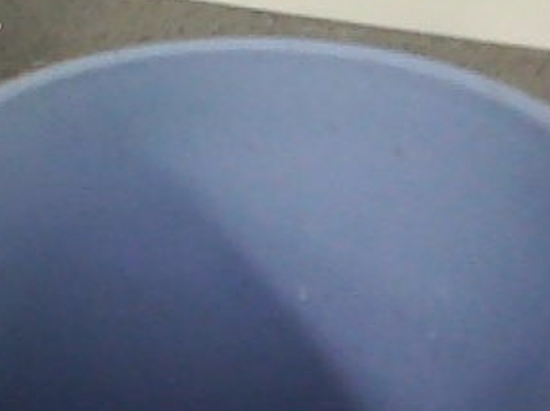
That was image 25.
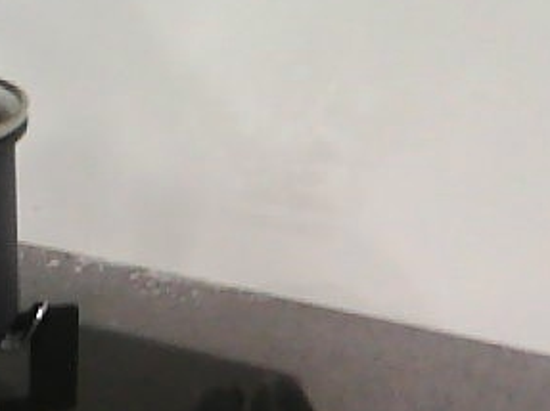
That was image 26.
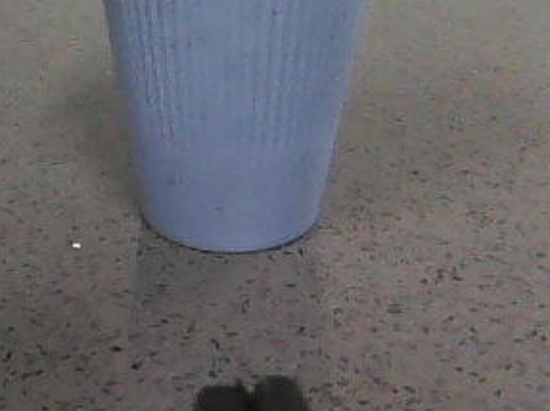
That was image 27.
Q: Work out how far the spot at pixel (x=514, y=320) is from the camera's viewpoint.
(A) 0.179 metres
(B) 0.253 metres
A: (B)
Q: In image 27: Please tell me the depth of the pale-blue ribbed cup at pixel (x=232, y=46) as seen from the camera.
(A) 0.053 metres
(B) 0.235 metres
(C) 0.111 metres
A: (B)
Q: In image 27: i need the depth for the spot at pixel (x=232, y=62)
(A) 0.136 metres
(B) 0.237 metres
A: (B)
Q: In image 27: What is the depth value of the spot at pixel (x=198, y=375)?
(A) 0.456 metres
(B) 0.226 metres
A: (B)
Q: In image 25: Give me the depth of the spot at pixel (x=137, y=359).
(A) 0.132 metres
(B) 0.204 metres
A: (A)
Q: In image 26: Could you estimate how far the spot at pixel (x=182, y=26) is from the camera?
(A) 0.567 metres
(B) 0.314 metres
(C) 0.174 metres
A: (A)
